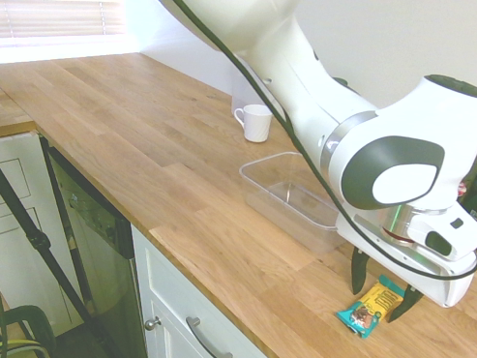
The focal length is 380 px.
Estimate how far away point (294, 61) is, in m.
0.39
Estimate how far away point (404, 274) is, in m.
0.50
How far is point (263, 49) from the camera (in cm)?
35.3
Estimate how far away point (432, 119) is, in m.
0.36
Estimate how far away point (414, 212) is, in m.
0.43
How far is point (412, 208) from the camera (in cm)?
43.2
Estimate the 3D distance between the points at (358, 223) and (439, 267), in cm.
12.5
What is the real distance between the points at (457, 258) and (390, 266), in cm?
10.9
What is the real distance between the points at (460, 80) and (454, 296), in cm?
24.3
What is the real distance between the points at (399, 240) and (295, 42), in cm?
26.5
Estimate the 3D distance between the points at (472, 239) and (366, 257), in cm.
16.3
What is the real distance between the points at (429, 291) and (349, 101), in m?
0.26
